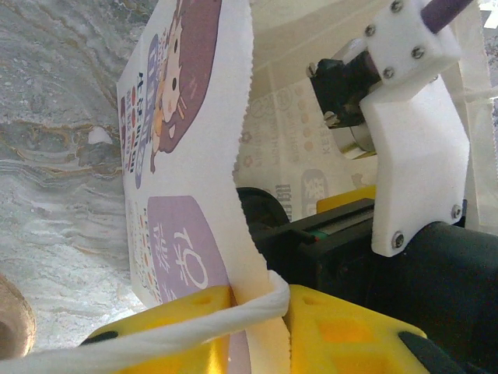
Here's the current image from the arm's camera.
From the lens, the white handle strip is about 5 centimetres away.
In this image, the white handle strip sits on the gripper's left.
